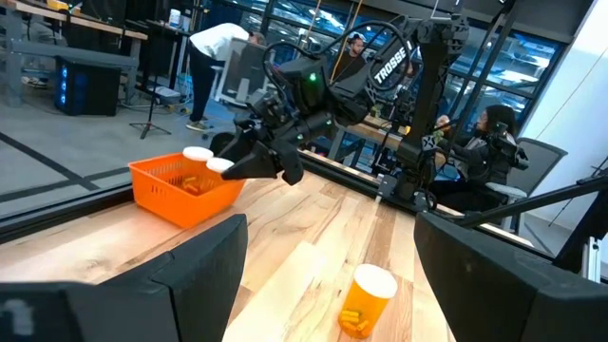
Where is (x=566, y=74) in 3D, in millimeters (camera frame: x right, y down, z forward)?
(2623, -1003, 3065)

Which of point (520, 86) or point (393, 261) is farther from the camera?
point (520, 86)

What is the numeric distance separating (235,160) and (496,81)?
3696 millimetres

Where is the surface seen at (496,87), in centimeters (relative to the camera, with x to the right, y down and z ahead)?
(207.8, -94.3, 333.3)

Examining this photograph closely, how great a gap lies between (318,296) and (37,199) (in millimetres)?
1853

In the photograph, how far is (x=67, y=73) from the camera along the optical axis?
2.567 m

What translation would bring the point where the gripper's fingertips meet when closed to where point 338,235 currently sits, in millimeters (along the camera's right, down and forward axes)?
(45, 85, 415)

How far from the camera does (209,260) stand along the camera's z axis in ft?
0.248

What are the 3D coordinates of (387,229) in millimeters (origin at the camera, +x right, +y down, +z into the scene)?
(160, 109, 608)

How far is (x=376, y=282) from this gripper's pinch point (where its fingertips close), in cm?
23.1

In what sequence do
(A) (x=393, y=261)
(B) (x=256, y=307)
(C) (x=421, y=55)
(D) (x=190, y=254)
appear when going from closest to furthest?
(D) (x=190, y=254)
(B) (x=256, y=307)
(A) (x=393, y=261)
(C) (x=421, y=55)

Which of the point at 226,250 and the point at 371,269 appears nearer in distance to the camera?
the point at 226,250

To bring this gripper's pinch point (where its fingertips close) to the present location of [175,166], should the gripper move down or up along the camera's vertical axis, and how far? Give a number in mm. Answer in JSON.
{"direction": "up", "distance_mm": 30}

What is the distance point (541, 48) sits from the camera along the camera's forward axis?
10.297 ft

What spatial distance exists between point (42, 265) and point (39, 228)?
57mm

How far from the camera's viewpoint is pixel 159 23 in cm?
309.0

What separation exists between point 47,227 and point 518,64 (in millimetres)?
4037

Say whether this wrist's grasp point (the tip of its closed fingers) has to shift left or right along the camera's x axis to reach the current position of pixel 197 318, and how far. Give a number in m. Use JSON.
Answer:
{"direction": "left", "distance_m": 0.035}

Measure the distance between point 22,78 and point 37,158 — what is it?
1.568 metres

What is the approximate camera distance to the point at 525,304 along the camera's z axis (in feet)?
0.191

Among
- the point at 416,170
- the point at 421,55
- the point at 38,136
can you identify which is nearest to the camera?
the point at 421,55

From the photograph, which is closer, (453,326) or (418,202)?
(453,326)

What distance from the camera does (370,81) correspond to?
1.706 ft

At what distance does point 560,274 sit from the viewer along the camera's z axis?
6.3cm

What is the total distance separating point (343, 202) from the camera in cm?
67.3

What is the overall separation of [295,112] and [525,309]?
446mm

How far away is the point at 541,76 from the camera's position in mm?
3180
